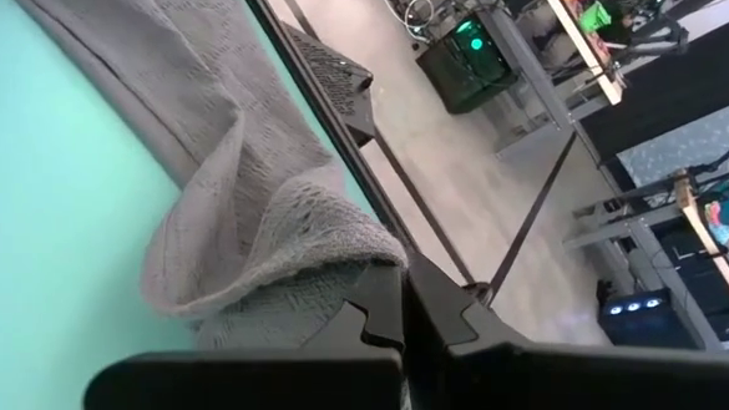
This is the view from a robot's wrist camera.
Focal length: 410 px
farther from camera (the spot at pixel [26, 273] vs the spot at pixel [651, 298])	The spot at pixel [651, 298]
distance from camera to the spot at pixel [398, 337]	6.3 centimetres
the spot at pixel [587, 165] distance to camera	429.2 centimetres
